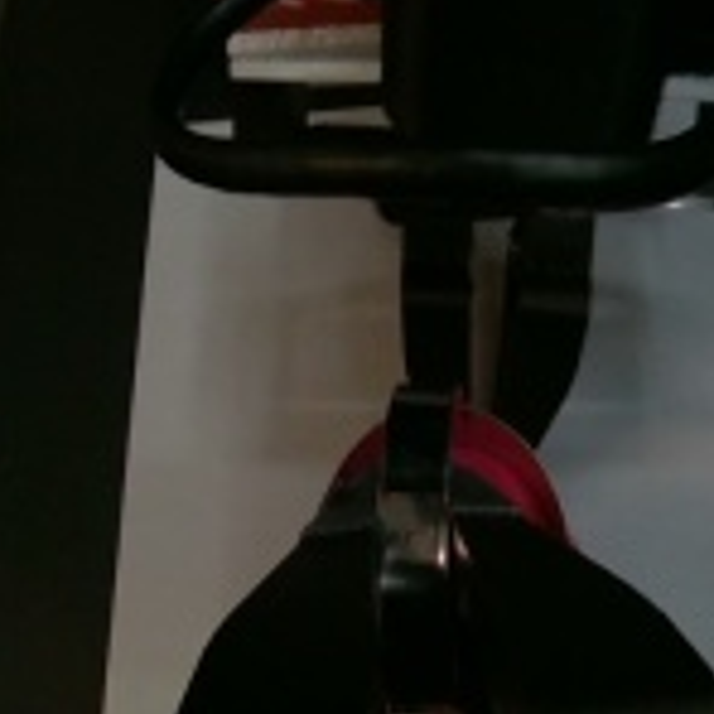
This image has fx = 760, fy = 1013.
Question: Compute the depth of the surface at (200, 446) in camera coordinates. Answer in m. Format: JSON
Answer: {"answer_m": 0.275}

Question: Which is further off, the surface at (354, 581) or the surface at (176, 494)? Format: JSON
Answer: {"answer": "surface at (176, 494)"}

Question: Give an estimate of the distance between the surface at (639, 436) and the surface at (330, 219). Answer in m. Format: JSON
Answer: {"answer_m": 0.128}

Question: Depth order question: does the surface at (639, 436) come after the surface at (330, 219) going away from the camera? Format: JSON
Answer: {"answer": false}

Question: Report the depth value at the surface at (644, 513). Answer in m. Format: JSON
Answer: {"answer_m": 0.243}

